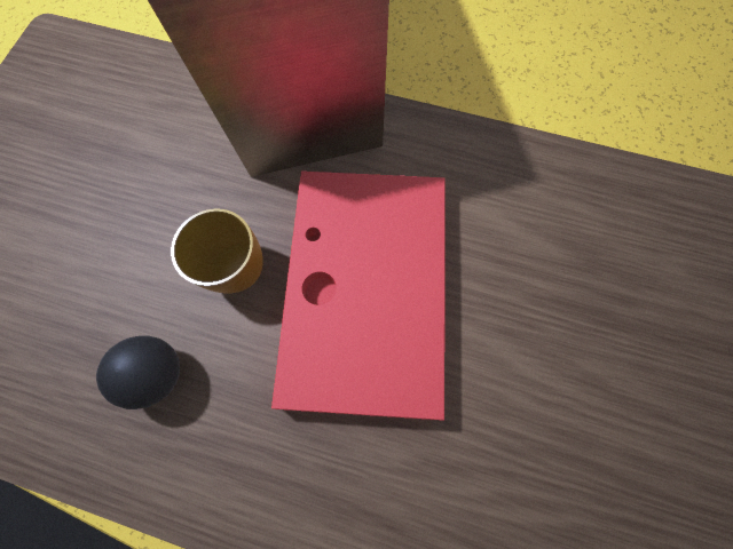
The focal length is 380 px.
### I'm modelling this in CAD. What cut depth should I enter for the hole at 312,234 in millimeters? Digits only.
14

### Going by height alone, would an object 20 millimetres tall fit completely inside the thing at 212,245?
Yes.

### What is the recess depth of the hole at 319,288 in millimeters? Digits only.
14

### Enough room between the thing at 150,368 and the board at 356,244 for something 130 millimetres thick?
No.

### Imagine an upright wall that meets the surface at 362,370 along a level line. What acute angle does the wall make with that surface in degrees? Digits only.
90

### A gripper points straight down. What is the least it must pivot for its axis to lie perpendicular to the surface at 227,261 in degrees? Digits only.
0

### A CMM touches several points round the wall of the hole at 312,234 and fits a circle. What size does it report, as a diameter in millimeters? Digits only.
10

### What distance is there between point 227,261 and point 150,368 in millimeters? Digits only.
85

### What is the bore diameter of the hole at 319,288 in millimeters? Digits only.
22

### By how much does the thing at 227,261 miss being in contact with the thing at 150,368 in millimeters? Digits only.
39

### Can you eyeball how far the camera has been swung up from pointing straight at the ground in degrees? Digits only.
16

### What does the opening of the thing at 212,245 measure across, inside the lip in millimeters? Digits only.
45

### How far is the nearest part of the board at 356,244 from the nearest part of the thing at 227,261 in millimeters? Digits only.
18

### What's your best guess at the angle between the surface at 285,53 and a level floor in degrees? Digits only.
90

